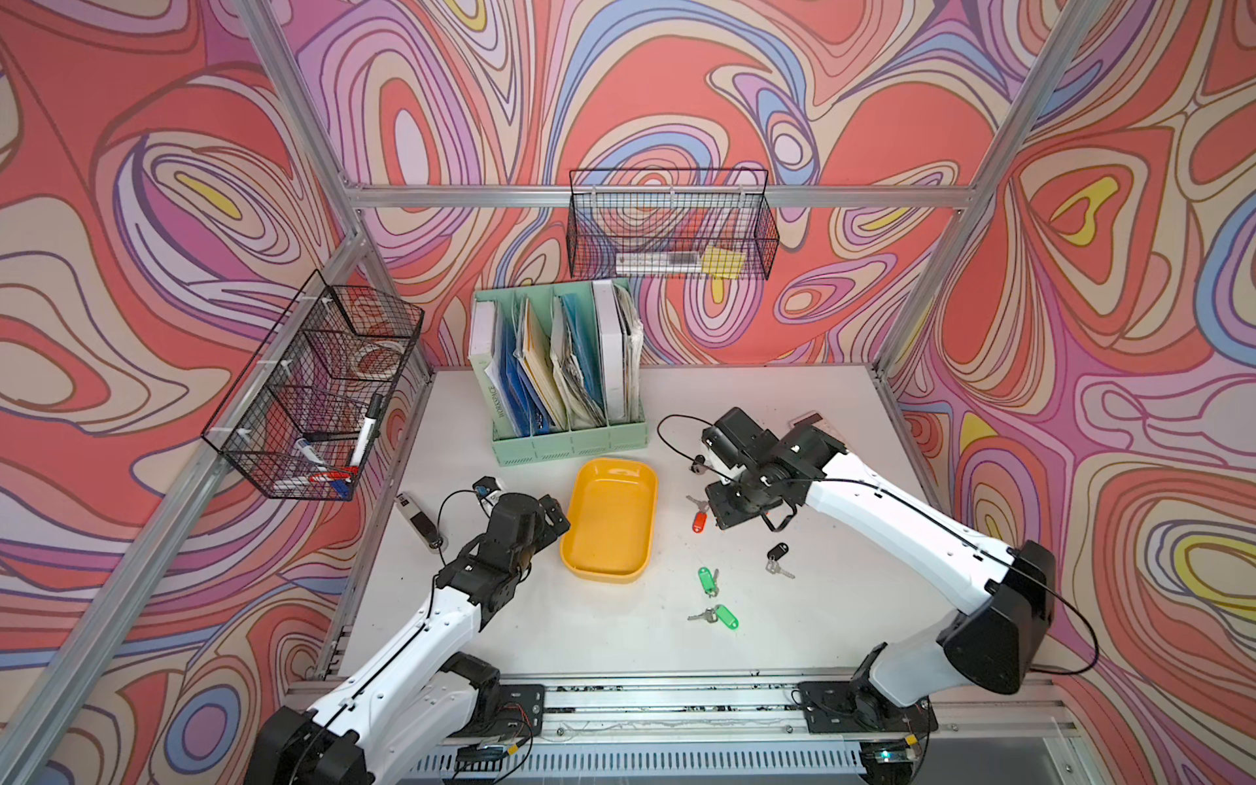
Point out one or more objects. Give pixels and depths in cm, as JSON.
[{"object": "key with green square-ish tag", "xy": [720, 611], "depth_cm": 84.7}, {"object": "key with long green tag", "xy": [709, 581], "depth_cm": 88.9}]
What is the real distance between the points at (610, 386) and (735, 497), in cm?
45.0
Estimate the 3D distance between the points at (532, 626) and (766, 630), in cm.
40.9
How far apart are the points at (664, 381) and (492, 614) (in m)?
0.771
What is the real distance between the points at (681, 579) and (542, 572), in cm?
26.1
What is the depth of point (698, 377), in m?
1.249
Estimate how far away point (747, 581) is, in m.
0.885
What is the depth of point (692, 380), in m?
1.249
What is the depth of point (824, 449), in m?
0.540
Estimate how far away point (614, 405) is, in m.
1.058
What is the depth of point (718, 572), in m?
0.896
